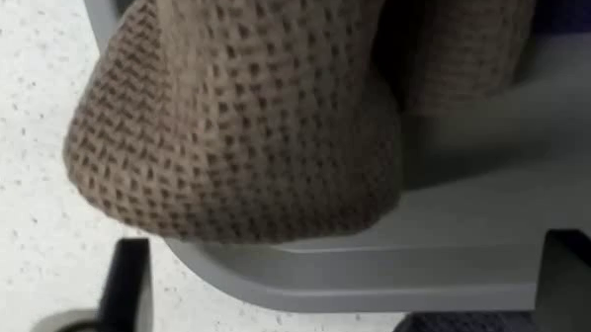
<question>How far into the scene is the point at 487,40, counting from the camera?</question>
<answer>Depth: 19.6 cm.</answer>
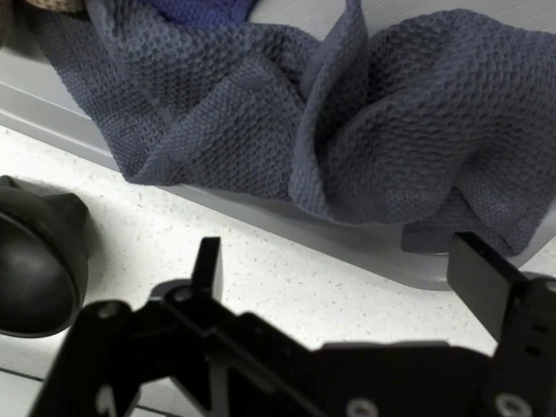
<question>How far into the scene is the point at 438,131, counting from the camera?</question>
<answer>Depth: 18.9 cm.</answer>
